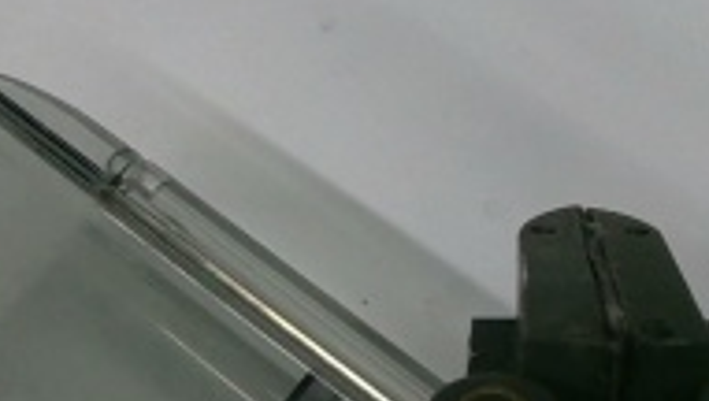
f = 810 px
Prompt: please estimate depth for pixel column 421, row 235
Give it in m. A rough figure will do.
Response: 0.15

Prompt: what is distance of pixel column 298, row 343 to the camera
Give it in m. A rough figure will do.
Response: 0.15

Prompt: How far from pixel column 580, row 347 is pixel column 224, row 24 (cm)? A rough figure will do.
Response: 13

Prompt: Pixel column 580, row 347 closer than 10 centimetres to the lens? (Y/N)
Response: Y

